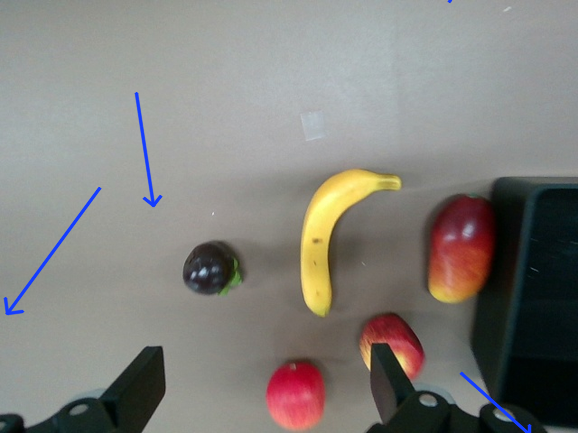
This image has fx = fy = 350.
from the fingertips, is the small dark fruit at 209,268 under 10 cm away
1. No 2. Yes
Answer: 1.
